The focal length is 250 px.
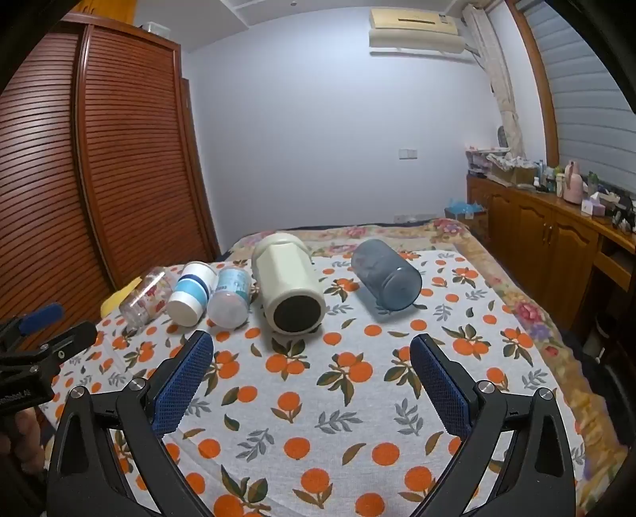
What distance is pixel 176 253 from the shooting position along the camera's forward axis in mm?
1107

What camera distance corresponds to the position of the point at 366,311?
12.10 inches

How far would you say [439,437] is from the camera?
0.451ft

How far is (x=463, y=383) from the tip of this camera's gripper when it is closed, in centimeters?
8.2

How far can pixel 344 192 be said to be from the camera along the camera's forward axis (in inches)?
84.16

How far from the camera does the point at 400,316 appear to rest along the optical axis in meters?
0.29

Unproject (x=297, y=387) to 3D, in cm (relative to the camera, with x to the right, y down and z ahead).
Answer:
(-1.3, 11.8, 21.3)

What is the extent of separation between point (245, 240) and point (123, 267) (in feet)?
2.65

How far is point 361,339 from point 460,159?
90.50 inches

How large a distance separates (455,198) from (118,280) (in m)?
2.56

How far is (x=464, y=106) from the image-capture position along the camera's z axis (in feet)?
5.19

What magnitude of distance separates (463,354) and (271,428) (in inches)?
7.99

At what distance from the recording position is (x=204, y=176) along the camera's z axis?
2.21 meters

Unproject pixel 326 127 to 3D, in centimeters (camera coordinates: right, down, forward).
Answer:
(13.1, -118.7, 189.9)

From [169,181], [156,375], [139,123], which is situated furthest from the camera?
[169,181]

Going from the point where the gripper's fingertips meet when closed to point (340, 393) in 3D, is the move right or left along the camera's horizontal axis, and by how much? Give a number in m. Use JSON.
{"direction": "right", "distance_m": 0.026}

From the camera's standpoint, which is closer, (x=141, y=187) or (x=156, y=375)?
(x=156, y=375)

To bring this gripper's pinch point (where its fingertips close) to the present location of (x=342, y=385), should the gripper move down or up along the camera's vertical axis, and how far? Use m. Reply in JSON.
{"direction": "down", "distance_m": 0.078}

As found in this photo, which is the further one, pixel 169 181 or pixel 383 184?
pixel 383 184

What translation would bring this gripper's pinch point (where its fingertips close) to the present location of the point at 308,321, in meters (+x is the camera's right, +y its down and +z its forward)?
(-0.005, 0.028, 0.144)

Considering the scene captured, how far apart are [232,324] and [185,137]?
1.31 metres

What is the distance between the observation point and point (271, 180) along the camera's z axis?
2166 mm

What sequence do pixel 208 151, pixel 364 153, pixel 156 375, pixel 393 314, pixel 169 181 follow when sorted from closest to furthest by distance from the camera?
pixel 156 375, pixel 393 314, pixel 169 181, pixel 364 153, pixel 208 151

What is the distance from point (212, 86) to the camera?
178.9cm

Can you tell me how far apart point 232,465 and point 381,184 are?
221.8cm

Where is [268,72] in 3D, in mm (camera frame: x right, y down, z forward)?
(-393, -1748, 1706)

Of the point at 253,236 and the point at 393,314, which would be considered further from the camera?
the point at 253,236
